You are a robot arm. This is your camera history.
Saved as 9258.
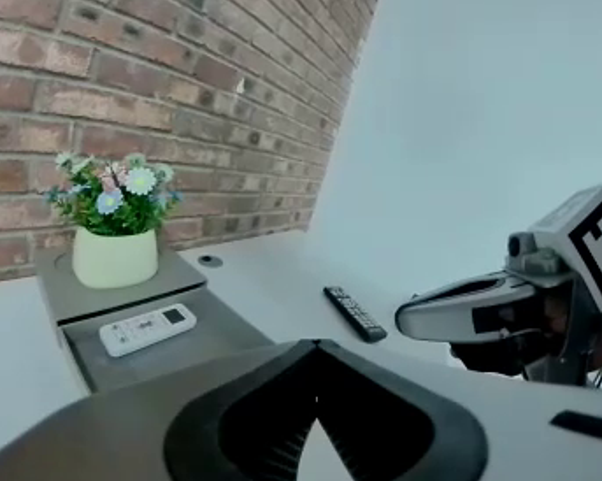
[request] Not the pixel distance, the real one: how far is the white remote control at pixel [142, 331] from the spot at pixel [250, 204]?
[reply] 0.48m
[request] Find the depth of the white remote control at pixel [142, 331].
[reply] 0.32m
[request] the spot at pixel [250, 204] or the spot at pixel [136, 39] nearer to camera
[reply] the spot at pixel [136, 39]
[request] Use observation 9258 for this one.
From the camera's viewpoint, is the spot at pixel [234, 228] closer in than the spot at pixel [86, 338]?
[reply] no
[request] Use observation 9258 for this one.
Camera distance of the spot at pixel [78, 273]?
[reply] 0.31m
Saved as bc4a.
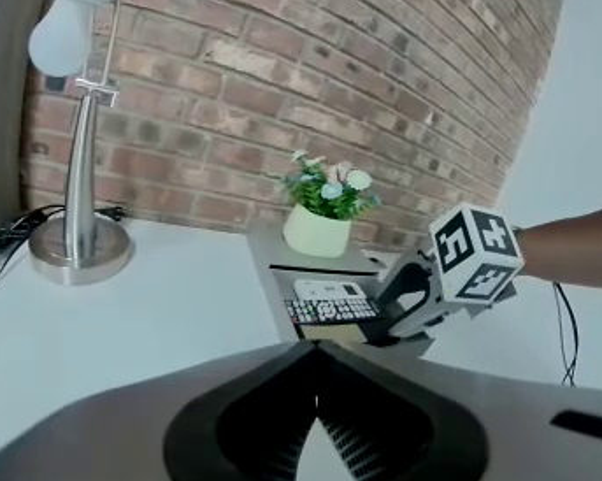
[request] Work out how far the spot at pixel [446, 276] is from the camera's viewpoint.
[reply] 0.25m
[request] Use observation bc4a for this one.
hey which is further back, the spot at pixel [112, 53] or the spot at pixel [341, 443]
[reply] the spot at pixel [112, 53]
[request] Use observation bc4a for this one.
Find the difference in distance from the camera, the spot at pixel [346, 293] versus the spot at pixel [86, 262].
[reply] 0.16m
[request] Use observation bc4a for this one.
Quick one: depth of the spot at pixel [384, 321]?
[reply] 0.42m
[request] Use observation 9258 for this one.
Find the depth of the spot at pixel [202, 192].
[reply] 0.58m
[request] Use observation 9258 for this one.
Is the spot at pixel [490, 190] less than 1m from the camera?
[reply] yes
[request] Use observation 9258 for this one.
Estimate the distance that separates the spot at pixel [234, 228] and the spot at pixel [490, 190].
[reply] 0.81m
